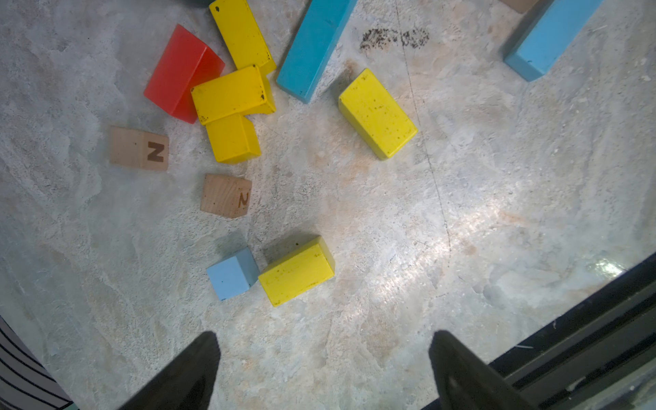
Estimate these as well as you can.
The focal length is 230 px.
Camera view: the larger yellow block at column 231, row 131 left or right of the gripper?
=> Left
Operator question: how far should I jog the arm left/right and up/down to center on the small yellow block at column 242, row 47? I need it in inches. A rough figure will do.
=> Left 3 inches / up 4 inches
If we only count the gripper's forward direction, how far is the larger yellow block at column 231, row 131 from the fingertips? I need it in inches. A rough figure will do.
=> 5 inches
Would a 20 inches advance of the TCP along its approach vector fall short of the small yellow block at column 242, row 47? Write 1 for yes and 0 for no.
=> 0
quick one: wrist camera frame, up or down for the fingers to point at the larger yellow block at column 231, row 131
=> Up
